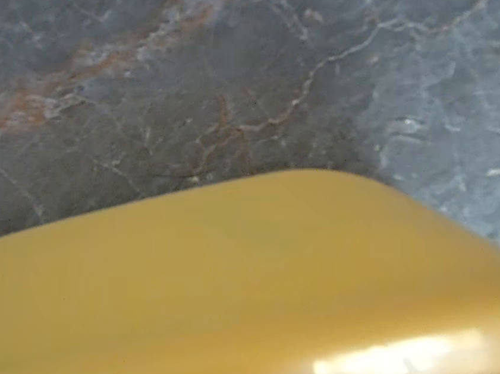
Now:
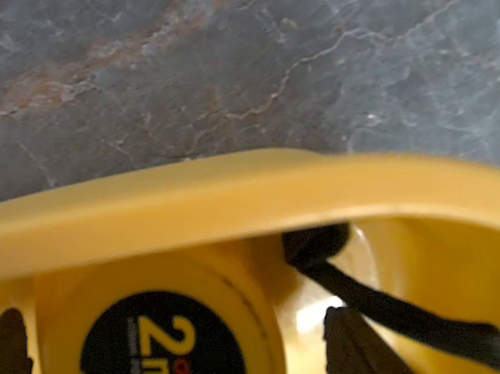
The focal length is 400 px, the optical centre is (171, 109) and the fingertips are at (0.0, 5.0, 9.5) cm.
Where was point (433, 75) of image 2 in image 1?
[483, 71]
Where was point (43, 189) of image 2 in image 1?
[30, 222]
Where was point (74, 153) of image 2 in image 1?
[63, 177]
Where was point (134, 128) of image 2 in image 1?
[132, 146]
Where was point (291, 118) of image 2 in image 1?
[316, 127]
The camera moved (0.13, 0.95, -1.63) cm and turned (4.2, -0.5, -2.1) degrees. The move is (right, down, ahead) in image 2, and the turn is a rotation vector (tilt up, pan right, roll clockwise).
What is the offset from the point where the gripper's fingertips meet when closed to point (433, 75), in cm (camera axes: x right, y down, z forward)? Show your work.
Match in image 1: (483, 71)
Lens distortion: small
Corrected for the turn = (483, 71) rotated by (-4.2, 0.5, 2.1) degrees = (488, 112)
Disparity in x = 488 - 433 = 55 px
Pixels from centre = 488 - 171 = 317 px
Depth = (focal length * move right - pixels from centre * move ahead) / disparity = (400 * 0.13 - 317 * (-1.63)) / 55 = (52 - (-516.71)) / 55 = 568.71 / 55 = 10.3 cm
Right of the camera = (x - centre x) * depth / focal length = (433 - 171) * 10.3 / 400 = 6.7 cm
Down from the camera = (y - centre y) * depth / focal length = (75 - 109) * 10.3 / 400 = -0.9 cm
From the fingertips = (right, down, depth) - fingertips = (6.7, -0.9, 10.3) - (0.0, 5.0, 9.5) = (6.7, -5.9, 0.8) cm
Between the fingers? no
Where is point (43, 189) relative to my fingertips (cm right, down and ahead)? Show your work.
Match in image 1: (30, 222)
Lens distortion: small
Corrected for the turn = (30, 222) rotated by (-4.2, 0.5, 2.1) degrees = (26, 249)
Disparity in y = 249 - 189 = 60 px
Pixels from centre = 249 - 109 = 140 px
Depth = (focal length * move down - pixels from centre * move ahead) / disparity = (400 * 0.95 - 140 * (-1.63)) / 60 = (380 - (-228.2)) / 60 = 608.2 / 60 = 10.1 cm
Right of the camera = (x - centre x) * depth / focal length = (43 - 171) * 10.1 / 400 = -3.2 cm
Down from the camera = (y - centre y) * depth / focal length = (189 - 109) * 10.1 / 400 = 2.0 cm
From the fingertips = (right, down, depth) - fingertips = (-3.2, 2.0, 10.1) - (0.0, 5.0, 9.5) = (-3.2, -3.0, 0.6) cm
Between the fingers? no
